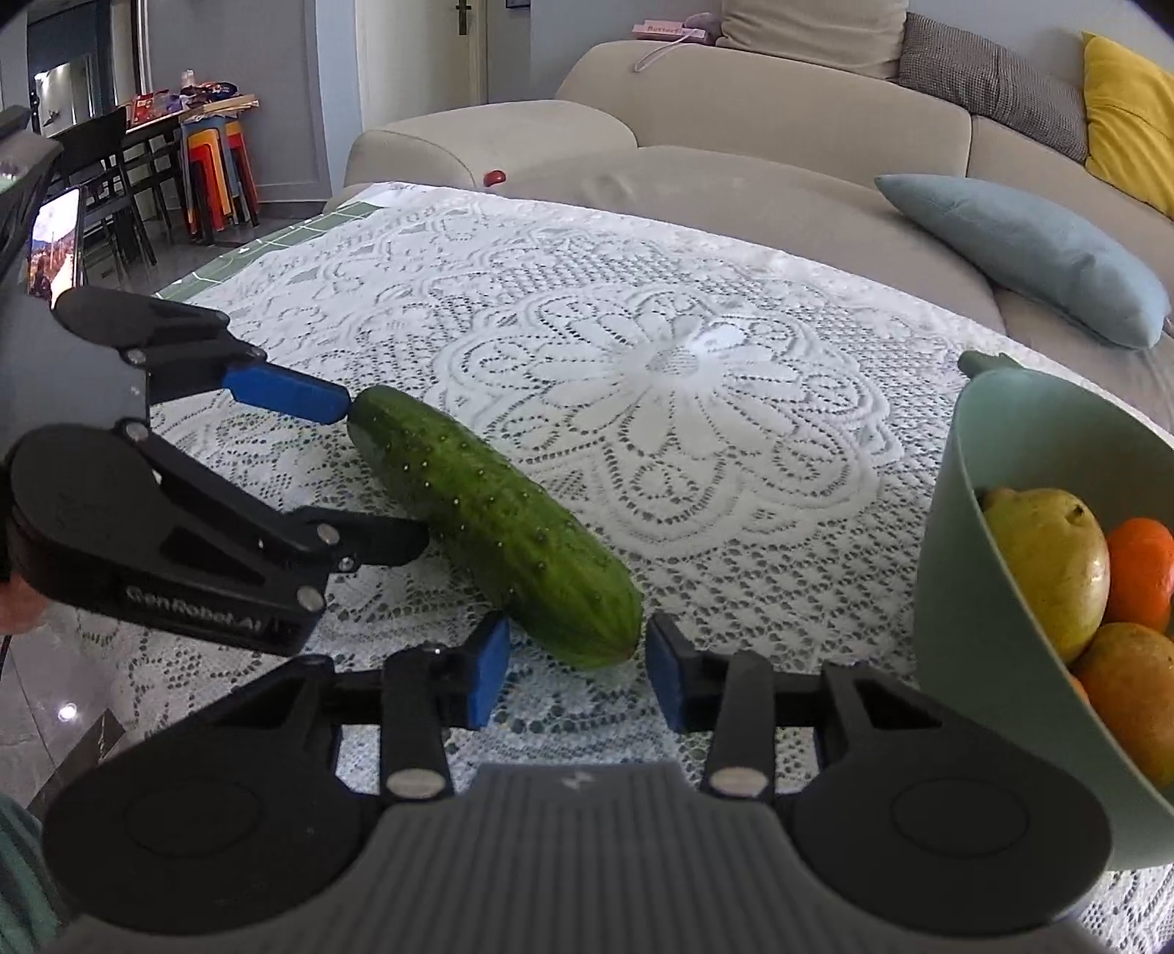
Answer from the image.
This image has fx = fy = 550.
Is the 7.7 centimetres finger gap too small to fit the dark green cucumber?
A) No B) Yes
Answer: A
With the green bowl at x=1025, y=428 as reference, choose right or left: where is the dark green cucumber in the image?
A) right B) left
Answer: B
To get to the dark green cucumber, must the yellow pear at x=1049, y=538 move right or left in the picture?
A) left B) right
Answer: A
